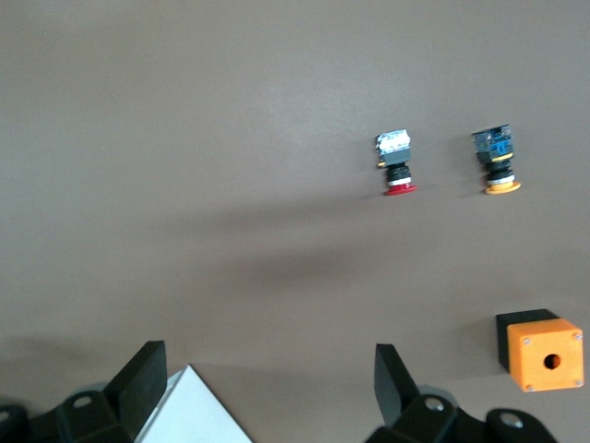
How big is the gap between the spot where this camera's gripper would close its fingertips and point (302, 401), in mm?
427

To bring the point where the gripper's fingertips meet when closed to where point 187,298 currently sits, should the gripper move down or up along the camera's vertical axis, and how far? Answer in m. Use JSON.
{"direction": "down", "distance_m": 0.049}

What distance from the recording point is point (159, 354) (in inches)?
5.67

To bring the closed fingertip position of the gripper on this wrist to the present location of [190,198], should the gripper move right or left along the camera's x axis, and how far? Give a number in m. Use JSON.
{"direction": "left", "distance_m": 0.135}

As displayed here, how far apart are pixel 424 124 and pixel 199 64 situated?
0.974ft

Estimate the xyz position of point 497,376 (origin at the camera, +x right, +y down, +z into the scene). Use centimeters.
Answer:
(29.1, 22.2, 51.4)

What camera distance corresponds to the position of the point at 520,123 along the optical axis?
0.448 meters

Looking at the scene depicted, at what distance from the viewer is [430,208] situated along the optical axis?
18.63 inches

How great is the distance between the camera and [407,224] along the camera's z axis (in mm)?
479

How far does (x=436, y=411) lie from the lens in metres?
0.101

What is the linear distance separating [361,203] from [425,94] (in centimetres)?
15.8

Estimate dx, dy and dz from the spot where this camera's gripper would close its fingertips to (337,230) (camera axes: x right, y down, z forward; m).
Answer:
(0.066, -0.050, 0.320)

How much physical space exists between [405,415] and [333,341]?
0.430 metres

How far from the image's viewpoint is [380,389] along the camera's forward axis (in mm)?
137

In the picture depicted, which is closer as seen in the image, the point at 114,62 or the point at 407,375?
the point at 407,375

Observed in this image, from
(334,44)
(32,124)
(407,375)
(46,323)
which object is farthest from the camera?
(46,323)

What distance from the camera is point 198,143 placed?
47.1 cm

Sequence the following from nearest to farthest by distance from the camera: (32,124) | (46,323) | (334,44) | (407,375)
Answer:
(407,375) < (334,44) < (32,124) < (46,323)

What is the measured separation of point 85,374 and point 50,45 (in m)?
0.470

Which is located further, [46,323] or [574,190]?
[46,323]

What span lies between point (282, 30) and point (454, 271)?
0.388 m

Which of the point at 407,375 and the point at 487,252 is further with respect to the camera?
the point at 487,252

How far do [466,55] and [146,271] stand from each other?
0.512 m

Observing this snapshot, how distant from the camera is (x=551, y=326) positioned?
0.449m

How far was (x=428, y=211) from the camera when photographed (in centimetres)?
47.4

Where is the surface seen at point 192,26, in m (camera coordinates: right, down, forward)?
(-0.132, -0.247, 0.445)

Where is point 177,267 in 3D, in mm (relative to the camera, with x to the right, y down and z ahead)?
(-170, 63, 505)
